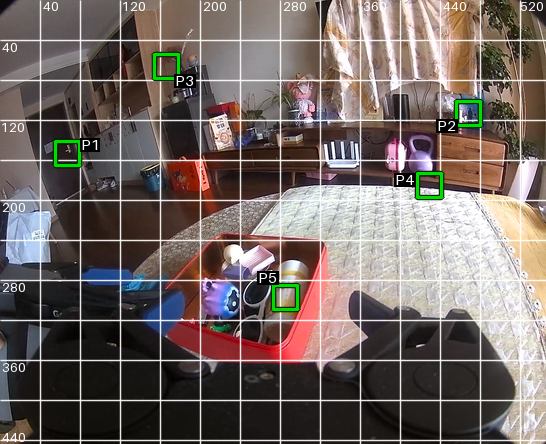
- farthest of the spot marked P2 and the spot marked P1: The spot marked P1.
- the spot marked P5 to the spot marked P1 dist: 18 ft.
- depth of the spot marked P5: 1 ft.
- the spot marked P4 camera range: 5 ft.
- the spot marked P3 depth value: 8 ft.
